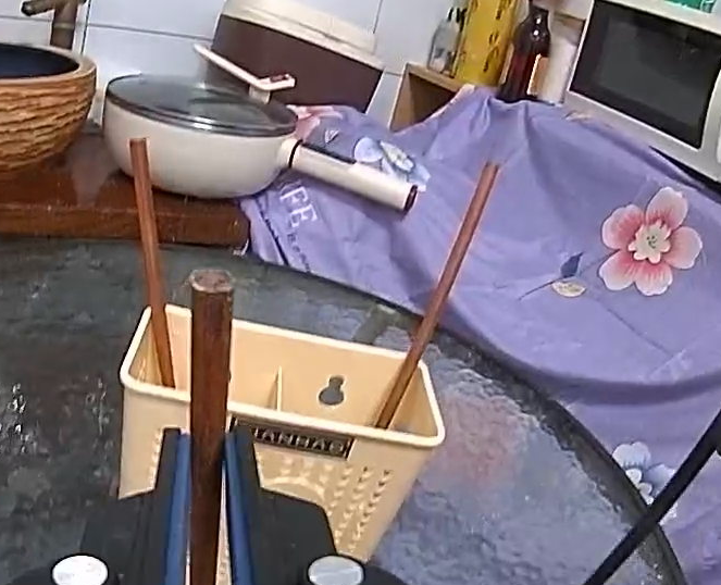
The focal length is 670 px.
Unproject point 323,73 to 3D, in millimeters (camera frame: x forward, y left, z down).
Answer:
(1095, 54, -371)

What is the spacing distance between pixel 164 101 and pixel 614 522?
2.469 feet

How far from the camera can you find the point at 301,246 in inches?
37.04

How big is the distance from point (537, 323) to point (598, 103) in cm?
48.0

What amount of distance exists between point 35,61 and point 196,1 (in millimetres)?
351

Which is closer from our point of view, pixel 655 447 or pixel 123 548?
pixel 123 548

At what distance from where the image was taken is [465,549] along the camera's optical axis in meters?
0.455

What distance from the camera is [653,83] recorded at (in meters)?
1.019

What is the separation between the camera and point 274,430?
0.278m

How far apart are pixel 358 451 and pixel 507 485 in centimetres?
29.6

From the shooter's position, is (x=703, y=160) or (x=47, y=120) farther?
(x=703, y=160)

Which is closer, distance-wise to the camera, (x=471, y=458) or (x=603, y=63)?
(x=471, y=458)

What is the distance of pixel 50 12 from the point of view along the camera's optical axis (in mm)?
1040

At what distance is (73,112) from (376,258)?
0.471m

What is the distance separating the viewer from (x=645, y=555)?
49.5 centimetres

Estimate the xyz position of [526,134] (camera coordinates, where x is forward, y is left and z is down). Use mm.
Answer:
(1139, -303, -273)

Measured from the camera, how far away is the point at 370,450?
0.288 meters

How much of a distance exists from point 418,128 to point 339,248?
0.434 meters

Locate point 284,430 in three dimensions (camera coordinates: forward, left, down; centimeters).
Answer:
(27.8, 3.1, 5.8)

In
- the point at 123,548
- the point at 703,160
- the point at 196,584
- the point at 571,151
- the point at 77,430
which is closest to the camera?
the point at 123,548

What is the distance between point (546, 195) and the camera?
3.519 ft

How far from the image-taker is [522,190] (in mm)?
1095

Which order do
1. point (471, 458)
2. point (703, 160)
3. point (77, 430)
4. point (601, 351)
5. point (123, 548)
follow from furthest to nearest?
point (703, 160) > point (601, 351) > point (471, 458) > point (77, 430) > point (123, 548)
